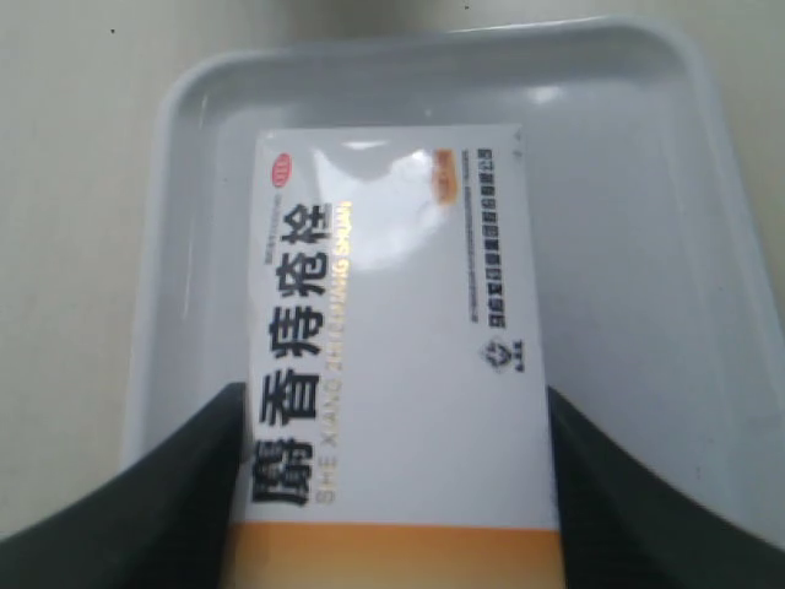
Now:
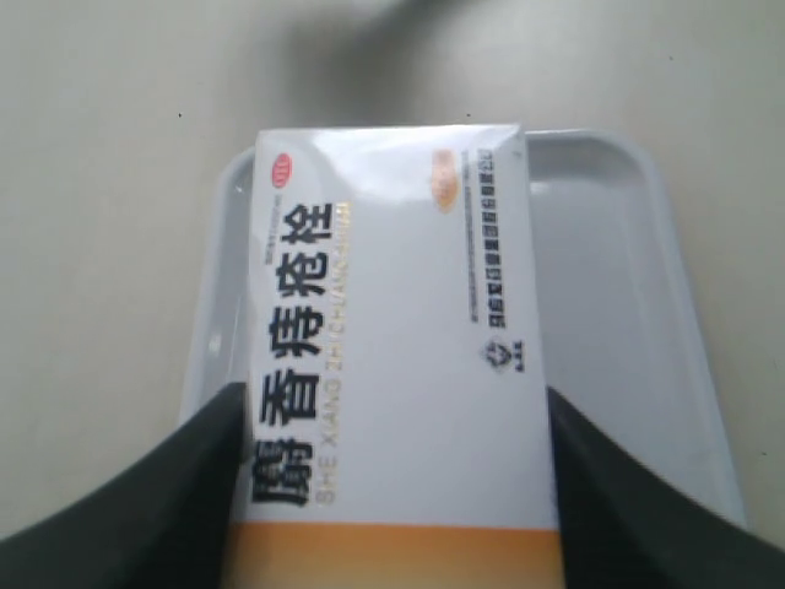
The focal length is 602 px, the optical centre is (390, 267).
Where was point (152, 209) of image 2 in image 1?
[85, 148]
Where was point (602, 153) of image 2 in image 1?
[635, 42]
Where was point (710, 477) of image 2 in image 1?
[780, 444]
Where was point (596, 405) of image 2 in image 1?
[635, 360]
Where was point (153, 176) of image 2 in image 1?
[84, 107]
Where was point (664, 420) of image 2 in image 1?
[720, 375]
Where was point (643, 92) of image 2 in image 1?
out of view
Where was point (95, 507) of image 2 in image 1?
on the gripper
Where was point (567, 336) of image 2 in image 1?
[596, 277]
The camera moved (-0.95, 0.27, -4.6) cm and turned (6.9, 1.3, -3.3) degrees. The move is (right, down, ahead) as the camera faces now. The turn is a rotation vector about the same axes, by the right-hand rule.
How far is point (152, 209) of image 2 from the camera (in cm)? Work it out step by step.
Same point in image 1: (85, 148)
Lens distortion: small
Without the rotation = (85, 148) rotated by (-6.9, -1.3, 3.3) degrees = (79, 203)
Disparity in x = 79 − 152 = -73 px
Pixels from centre = 79 − 390 = -311 px
Depth = (focal length × move right − pixels from centre × move ahead) ÷ disparity = (602 × (-0.95) − (-311) × (-4.6)) ÷ (-73) = (-571.9 − 1430.6) ÷ (-73) = -2002.5 ÷ (-73) = 27.4 cm
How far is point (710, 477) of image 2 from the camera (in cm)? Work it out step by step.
Same point in image 1: (780, 444)
Lens distortion: small
Without the rotation = (780, 444) rotated by (-6.9, -1.3, 3.3) degrees = (765, 546)
Disparity in y = 546 − 477 = 69 px
Pixels from centre = 546 − 267 = 279 px
Depth = (focal length × move down − pixels from centre × move ahead) ÷ disparity = (602 × 0.27 − 279 × (-4.6)) ÷ 69 = (162.54 − (-1283.4)) ÷ 69 = 1445.94 ÷ 69 = 21.0 cm
